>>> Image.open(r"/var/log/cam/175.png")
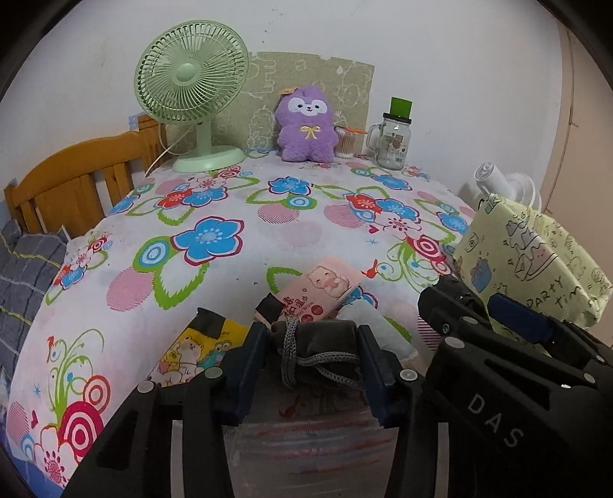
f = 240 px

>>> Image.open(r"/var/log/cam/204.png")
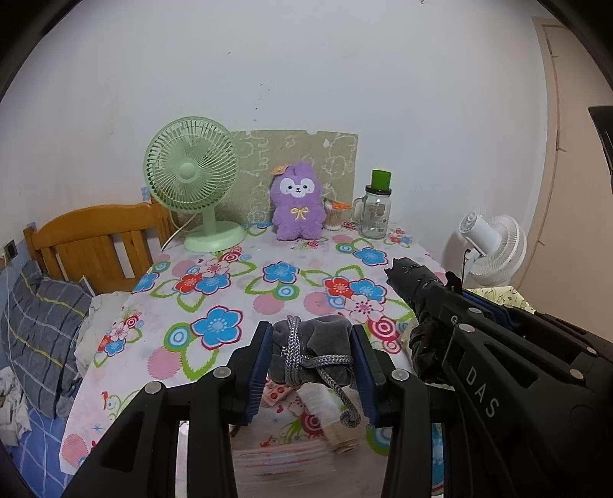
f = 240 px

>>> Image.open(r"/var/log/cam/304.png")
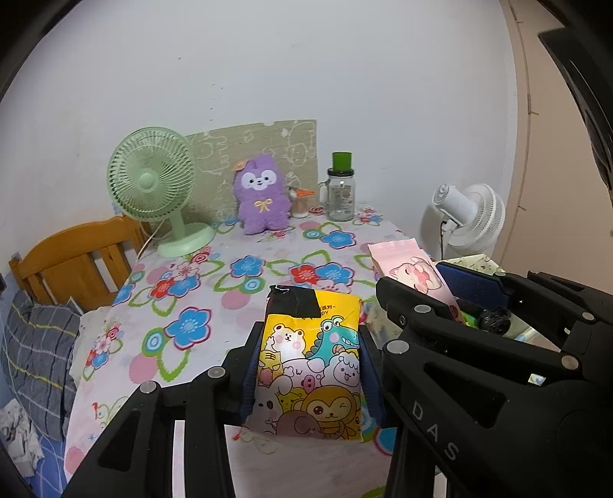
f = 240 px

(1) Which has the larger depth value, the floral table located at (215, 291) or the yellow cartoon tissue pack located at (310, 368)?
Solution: The floral table
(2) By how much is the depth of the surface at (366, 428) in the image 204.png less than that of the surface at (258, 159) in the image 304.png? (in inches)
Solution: 15.6 inches
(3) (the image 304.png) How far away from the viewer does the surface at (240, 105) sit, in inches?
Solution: 20.7 inches
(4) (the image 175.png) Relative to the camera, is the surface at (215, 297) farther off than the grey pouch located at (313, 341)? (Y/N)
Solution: Y
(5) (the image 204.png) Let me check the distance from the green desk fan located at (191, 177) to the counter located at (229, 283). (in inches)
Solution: 9.0 inches
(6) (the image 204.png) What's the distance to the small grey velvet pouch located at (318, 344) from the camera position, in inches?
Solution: 4.2 inches
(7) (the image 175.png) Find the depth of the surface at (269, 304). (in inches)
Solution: 6.8 inches
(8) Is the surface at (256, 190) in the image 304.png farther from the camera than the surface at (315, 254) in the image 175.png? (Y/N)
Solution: Y
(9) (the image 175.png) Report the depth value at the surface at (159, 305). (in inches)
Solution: 6.6 inches
